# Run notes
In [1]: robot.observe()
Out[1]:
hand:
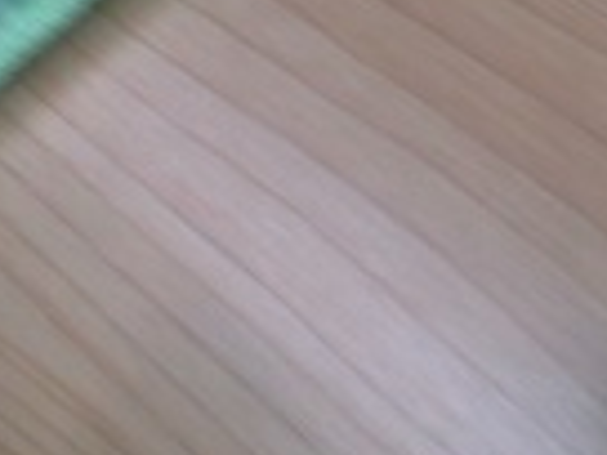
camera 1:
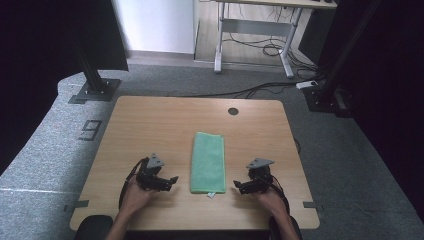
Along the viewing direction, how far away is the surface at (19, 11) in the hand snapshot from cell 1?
around 13.4 centimeters
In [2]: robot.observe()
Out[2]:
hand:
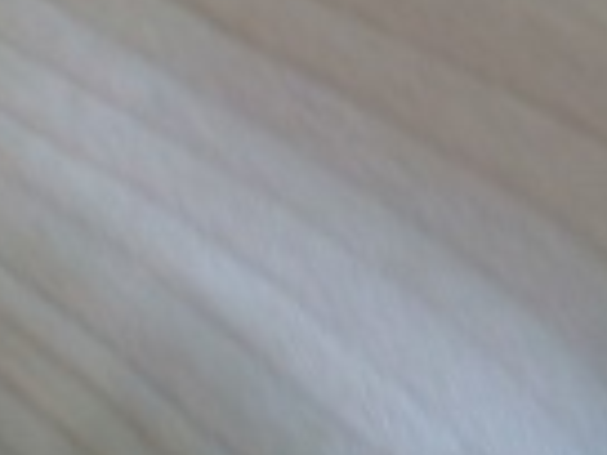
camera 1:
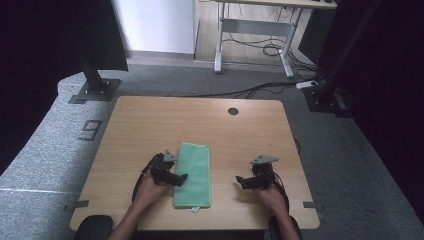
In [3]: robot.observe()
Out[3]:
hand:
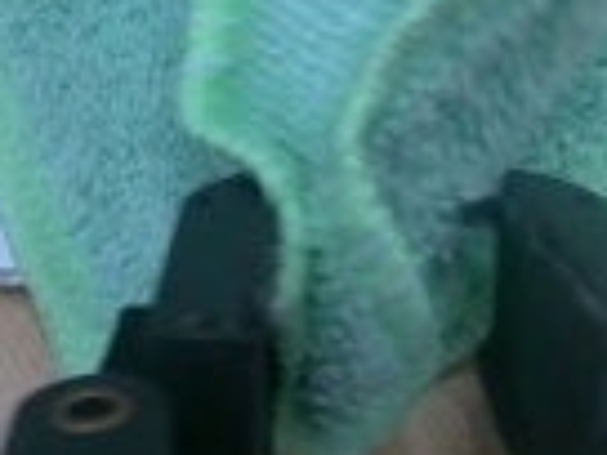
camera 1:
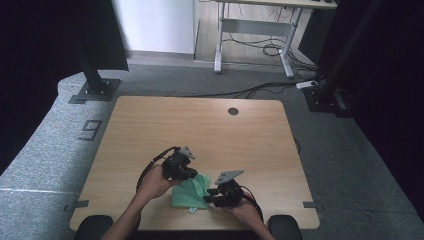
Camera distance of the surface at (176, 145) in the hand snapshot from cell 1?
around 13.2 centimeters
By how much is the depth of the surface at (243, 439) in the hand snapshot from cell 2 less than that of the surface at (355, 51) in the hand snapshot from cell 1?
2.6 centimeters
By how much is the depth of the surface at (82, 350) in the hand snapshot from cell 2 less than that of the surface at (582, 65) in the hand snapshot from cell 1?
2.0 centimeters
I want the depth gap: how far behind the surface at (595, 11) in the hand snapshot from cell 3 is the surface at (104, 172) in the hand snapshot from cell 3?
around 2.8 centimeters
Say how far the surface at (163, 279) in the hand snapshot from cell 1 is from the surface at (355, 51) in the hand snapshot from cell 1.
around 4.3 centimeters
